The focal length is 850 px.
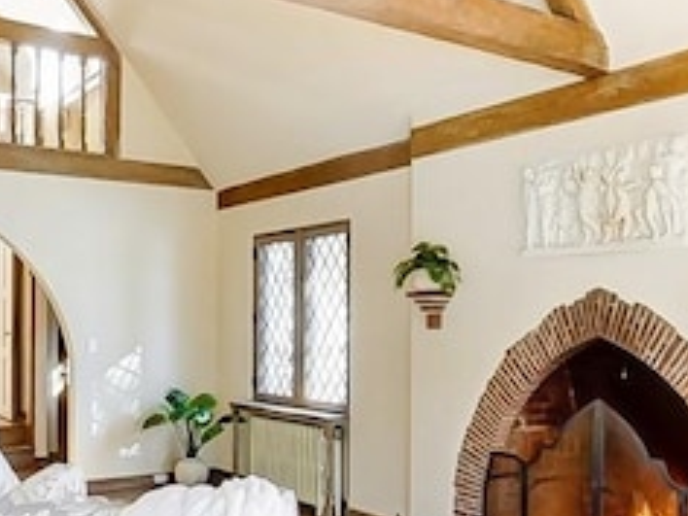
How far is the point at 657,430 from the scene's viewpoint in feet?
13.9

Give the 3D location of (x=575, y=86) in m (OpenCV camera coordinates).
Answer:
(1.19, -0.87, 4.65)

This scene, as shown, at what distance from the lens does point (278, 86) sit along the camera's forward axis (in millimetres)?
6350

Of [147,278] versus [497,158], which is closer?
[497,158]

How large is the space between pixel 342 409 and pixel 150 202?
107 inches

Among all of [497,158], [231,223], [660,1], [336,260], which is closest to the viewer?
[660,1]

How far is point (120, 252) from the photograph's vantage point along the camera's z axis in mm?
7514

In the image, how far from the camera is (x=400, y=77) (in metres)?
5.47

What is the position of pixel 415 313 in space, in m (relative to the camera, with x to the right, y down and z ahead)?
(0.46, 0.39, 5.66)

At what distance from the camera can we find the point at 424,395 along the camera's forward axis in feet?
18.0

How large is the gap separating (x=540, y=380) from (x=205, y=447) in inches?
158

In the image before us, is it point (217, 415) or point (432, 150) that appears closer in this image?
point (432, 150)

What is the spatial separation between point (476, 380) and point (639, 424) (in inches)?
41.8

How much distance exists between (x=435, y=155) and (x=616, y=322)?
1.74m

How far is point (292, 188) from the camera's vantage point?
7078 millimetres

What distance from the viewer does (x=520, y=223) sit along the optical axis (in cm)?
490

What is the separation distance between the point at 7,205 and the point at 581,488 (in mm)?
4970

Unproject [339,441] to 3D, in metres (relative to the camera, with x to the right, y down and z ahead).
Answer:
(-0.05, 1.41, 6.37)

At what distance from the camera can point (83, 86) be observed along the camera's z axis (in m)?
7.67

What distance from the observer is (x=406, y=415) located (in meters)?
5.82

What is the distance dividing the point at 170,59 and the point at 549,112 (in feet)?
11.3

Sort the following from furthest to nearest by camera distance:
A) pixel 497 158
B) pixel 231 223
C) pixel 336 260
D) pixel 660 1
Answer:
1. pixel 231 223
2. pixel 336 260
3. pixel 497 158
4. pixel 660 1

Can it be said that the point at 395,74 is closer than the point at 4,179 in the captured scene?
Yes
